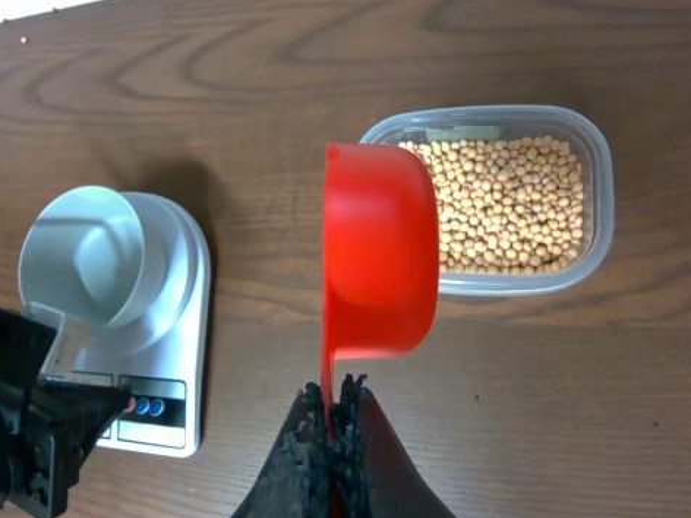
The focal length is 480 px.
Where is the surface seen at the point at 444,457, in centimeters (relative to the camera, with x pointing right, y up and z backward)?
(7.0, -14.2, -34.4)

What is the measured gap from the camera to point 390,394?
361 millimetres

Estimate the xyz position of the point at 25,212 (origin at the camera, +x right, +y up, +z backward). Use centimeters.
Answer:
(-33.9, 4.9, -48.3)

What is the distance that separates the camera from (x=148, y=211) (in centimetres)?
37.1

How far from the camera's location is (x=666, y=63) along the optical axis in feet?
1.186

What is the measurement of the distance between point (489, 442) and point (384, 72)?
1.010 feet

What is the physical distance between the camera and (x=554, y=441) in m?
0.330

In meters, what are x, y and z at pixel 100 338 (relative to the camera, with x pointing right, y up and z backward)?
(-0.209, -0.068, -0.392)

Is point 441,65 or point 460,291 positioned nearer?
point 460,291

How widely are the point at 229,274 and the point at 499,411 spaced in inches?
9.51

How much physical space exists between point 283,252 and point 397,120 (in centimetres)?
14.7

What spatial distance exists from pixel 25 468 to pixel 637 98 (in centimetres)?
49.5

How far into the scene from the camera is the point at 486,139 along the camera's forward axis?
0.327 metres

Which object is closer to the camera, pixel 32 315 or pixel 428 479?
pixel 32 315

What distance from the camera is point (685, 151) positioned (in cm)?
34.8

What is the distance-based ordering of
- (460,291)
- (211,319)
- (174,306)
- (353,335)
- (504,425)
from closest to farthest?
(353,335)
(460,291)
(504,425)
(174,306)
(211,319)

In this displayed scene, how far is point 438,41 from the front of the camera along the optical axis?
0.406 metres

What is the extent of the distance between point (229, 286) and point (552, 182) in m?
0.264

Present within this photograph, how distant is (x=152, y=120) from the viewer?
464 millimetres

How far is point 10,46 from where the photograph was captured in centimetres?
53.6

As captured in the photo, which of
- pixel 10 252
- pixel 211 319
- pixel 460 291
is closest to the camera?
pixel 460 291

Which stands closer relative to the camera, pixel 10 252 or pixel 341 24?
pixel 341 24

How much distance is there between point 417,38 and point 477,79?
0.066 meters
